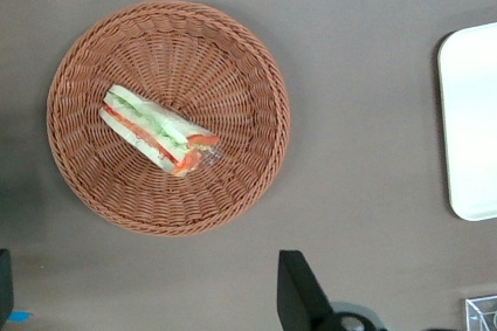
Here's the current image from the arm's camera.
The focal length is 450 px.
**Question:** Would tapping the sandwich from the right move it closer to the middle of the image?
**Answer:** No.

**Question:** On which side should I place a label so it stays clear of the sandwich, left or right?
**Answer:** Right.

